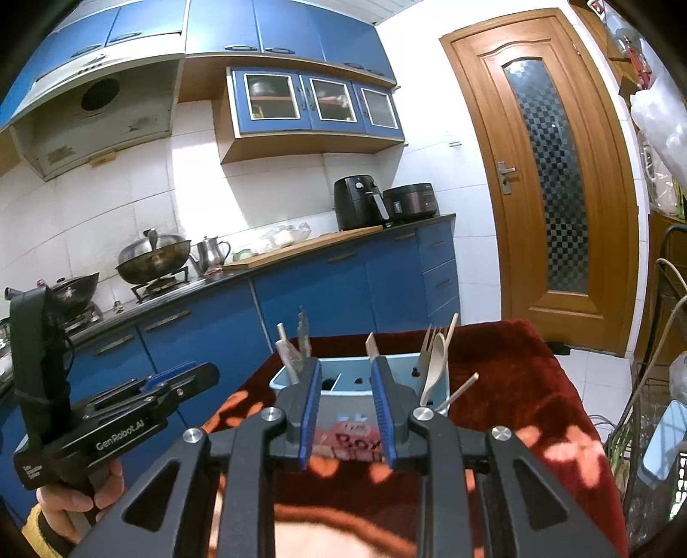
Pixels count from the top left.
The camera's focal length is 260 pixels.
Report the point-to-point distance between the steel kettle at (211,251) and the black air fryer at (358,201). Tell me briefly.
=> Best guess: 74.4 cm.
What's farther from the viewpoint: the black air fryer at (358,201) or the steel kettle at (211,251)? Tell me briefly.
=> Farther: the black air fryer
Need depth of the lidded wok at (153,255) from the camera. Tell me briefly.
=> 66.3 cm or so.
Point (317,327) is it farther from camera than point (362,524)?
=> yes
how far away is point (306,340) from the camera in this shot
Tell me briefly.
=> Somewhere near 31.2 cm.
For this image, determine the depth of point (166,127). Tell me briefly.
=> 81.5 cm, roughly.
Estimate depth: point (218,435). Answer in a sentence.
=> It's about 7.1 cm away.
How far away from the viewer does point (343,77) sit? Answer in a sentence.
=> The camera is 111.4 cm from point (343,77).
